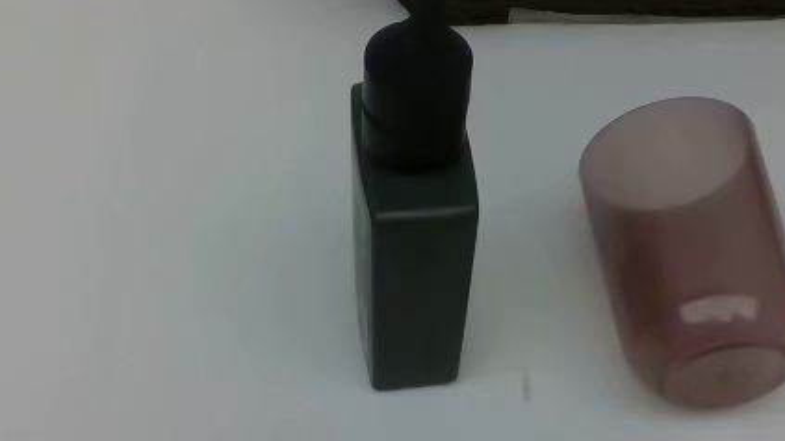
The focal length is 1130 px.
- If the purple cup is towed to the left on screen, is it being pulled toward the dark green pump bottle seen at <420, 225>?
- Yes
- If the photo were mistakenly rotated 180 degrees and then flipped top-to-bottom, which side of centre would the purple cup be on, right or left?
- Left
